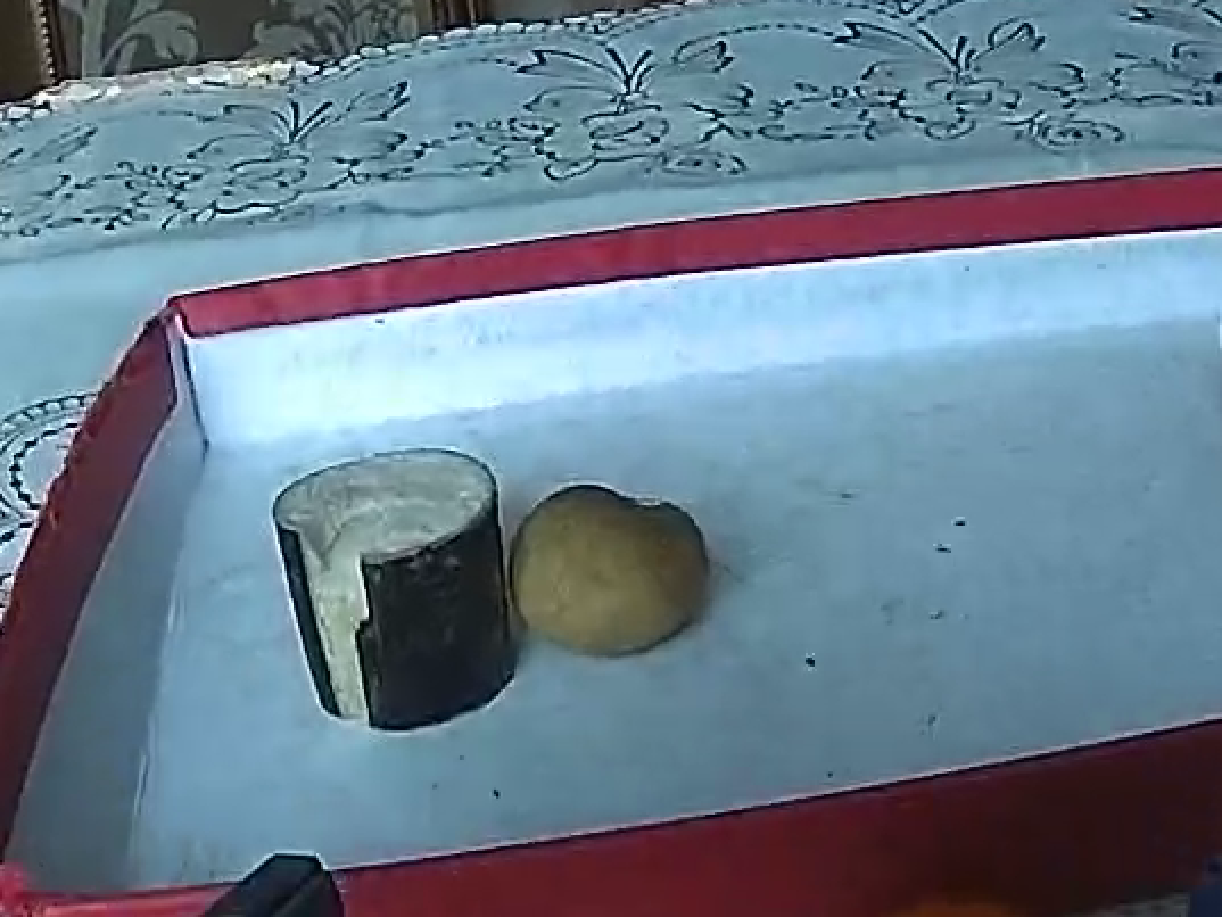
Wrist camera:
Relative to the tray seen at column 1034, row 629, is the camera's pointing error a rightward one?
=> No.
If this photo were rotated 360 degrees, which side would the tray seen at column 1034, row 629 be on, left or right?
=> Right.
